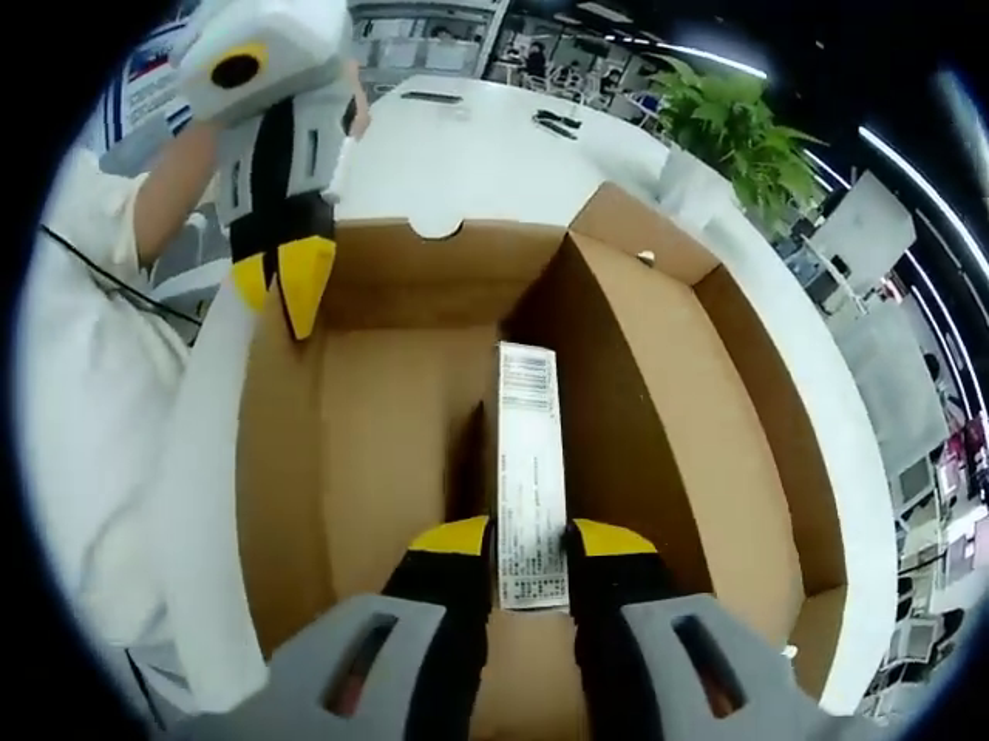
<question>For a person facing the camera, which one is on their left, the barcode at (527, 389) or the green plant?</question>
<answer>the green plant</answer>
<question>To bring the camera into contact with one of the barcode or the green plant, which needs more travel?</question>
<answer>the green plant</answer>
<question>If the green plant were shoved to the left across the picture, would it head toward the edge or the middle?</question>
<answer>the middle</answer>
